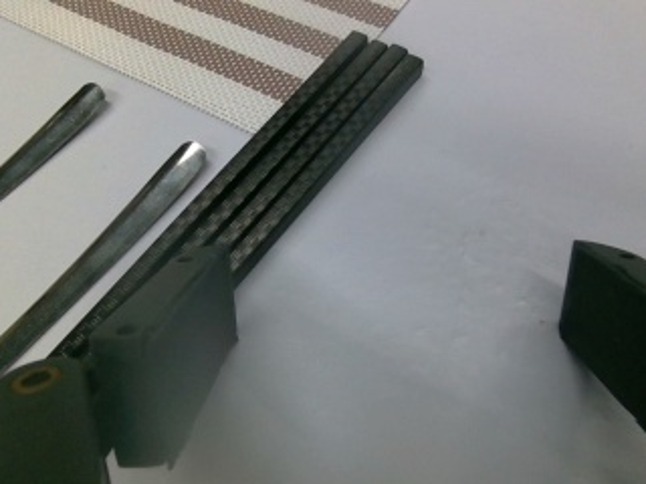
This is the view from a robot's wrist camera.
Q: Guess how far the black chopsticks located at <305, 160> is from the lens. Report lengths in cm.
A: 12
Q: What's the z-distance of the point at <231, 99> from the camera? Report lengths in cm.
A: 14
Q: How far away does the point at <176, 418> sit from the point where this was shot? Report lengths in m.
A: 0.07
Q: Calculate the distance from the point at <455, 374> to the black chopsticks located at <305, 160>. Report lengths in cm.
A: 7
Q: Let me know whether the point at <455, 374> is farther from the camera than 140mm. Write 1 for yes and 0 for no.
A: 0
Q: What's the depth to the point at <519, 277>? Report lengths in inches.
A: 4
